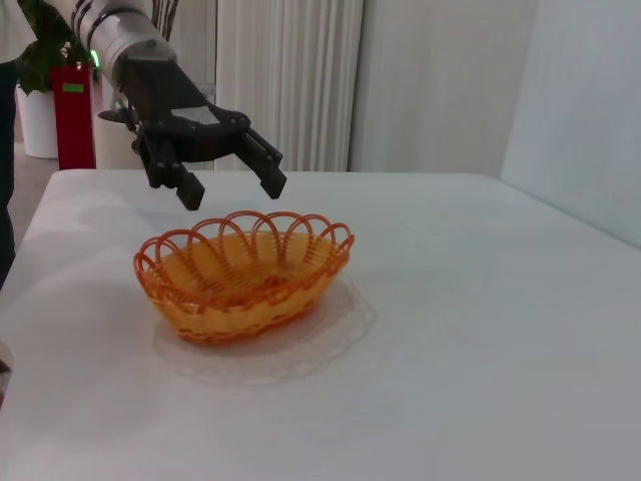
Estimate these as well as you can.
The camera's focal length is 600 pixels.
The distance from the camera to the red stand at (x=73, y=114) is 2777 mm.
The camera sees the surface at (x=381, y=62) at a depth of 1629 mm.
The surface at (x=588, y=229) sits 694 mm from the camera.
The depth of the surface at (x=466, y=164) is 1221 mm.
